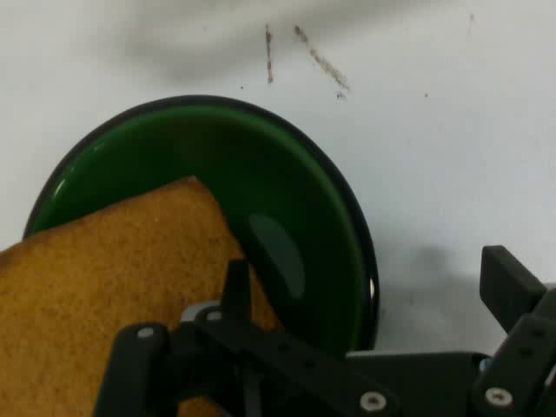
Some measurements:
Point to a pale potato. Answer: not in view
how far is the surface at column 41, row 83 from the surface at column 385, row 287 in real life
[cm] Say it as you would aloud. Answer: twenty centimetres
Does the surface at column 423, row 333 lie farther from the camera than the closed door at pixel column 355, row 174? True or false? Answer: not in view
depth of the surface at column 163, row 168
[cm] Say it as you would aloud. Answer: twenty-two centimetres
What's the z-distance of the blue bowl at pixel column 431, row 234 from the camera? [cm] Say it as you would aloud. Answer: no blue bowl visible
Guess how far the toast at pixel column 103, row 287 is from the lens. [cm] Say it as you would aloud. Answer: eighteen centimetres
